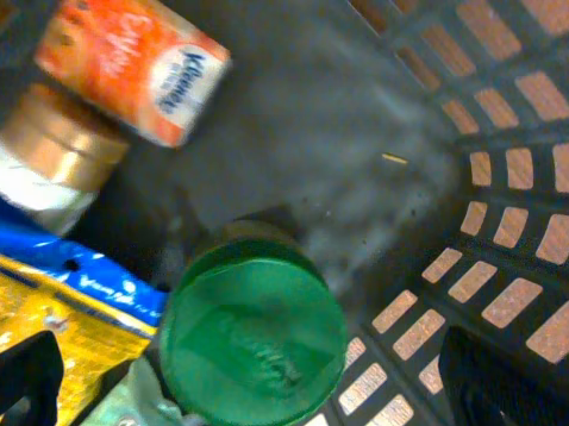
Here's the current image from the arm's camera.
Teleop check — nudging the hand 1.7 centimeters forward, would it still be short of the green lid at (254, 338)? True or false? True.
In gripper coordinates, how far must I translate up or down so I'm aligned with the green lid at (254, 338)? 2.5 centimeters down.
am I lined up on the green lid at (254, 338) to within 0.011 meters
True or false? False.
